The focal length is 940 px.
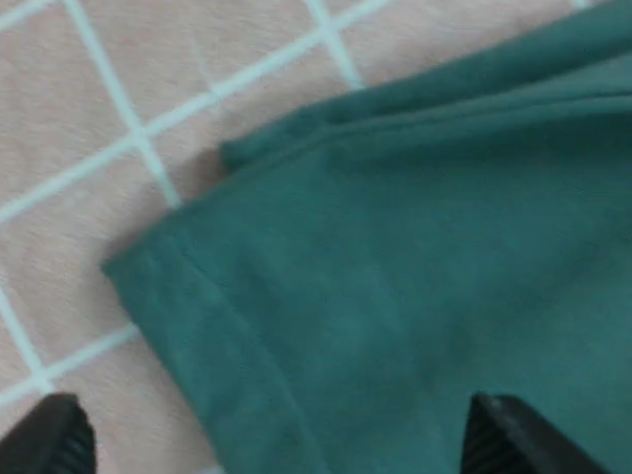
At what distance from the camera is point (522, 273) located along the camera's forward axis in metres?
0.20

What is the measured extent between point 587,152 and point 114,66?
101 millimetres

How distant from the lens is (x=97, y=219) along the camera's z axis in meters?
0.21

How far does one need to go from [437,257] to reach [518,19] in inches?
2.03

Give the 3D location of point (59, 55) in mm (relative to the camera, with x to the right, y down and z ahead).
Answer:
(-57, -40, 205)

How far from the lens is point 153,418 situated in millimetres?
209

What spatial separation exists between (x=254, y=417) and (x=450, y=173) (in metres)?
0.07

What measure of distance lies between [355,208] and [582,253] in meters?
0.05

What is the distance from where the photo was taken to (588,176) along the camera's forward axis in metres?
0.19

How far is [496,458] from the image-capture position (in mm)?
104

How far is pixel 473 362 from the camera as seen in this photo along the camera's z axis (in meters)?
0.20

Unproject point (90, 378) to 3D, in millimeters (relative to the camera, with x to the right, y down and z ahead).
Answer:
(-50, 32, 209)

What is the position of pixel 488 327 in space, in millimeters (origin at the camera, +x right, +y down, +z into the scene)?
(36, 19, 198)

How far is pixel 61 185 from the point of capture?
207 millimetres

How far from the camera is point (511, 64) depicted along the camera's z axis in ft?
0.64

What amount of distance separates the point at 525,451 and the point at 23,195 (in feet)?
0.47

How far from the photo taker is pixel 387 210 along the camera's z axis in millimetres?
199

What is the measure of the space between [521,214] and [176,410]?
0.09 metres
